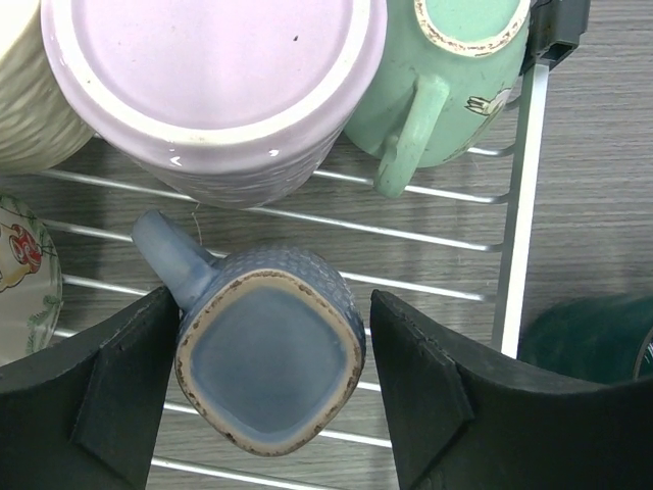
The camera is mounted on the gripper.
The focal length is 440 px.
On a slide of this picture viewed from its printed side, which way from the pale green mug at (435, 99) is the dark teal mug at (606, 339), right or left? right
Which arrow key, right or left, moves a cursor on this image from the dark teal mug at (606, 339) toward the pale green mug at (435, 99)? left
